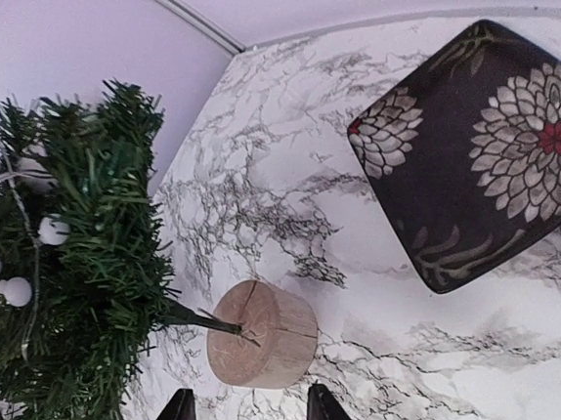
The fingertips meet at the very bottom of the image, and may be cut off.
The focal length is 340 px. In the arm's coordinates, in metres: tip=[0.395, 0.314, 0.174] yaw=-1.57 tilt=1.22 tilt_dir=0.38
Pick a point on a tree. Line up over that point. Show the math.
Tree: pixel (65, 180)
Going straight down, the gripper lands at: (422, 402)
Error right in the image ≈ -0.069 m
Error up in the image ≈ 0.101 m
Image right, in the arm's axes = (cos(yaw), sin(yaw)) = (cos(-1.57), sin(-1.57)) = (0.001, -1.000)
Image up, in the arm's axes = (-sin(yaw), cos(yaw)) = (1.000, 0.001)
Move = error right × image right + error up × image up = -0.069 × (0.001, -1.000) + 0.101 × (1.000, 0.001) = (0.101, 0.069) m
Target = tip + move = (0.395, 0.314) + (0.101, 0.069) = (0.496, 0.383) m
Length of the move = √(0.101² + 0.069²) = 0.122 m
Lined up before moving (within 0.02 m)? 0.122 ≥ 0.02, so no
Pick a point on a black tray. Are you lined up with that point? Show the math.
Black tray: pixel (461, 148)
Going straight down, the gripper lands at: (422, 402)
Error right in the image ≈ 0.089 m
Error up in the image ≈ 0.169 m
Image right, in the arm's axes = (cos(yaw), sin(yaw)) = (cos(-1.57), sin(-1.57)) = (0.001, -1.000)
Image up, in the arm's axes = (-sin(yaw), cos(yaw)) = (1.000, 0.001)
Move = error right × image right + error up × image up = 0.089 × (0.001, -1.000) + 0.169 × (1.000, 0.001) = (0.169, -0.089) m
Target = tip + move = (0.395, 0.314) + (0.169, -0.089) = (0.564, 0.225) m
Length of the move = √(0.169² + (-0.089)²) = 0.191 m
Lined up (within 0.02 m)? 0.191 ≥ 0.02, so no
